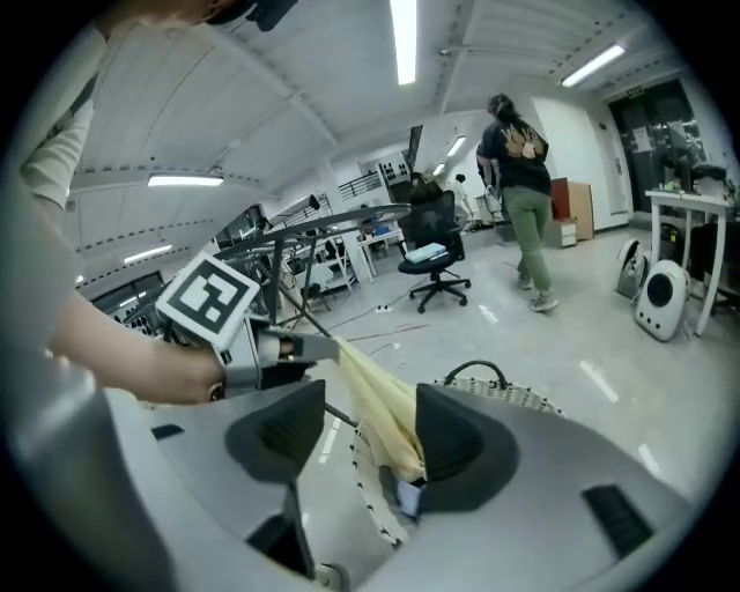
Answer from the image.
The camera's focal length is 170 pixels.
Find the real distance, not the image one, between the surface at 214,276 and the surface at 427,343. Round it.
1.2m
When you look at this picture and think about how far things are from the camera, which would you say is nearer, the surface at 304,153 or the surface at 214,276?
the surface at 214,276
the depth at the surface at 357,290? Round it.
3.0m
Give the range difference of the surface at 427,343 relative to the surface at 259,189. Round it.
-1.9m
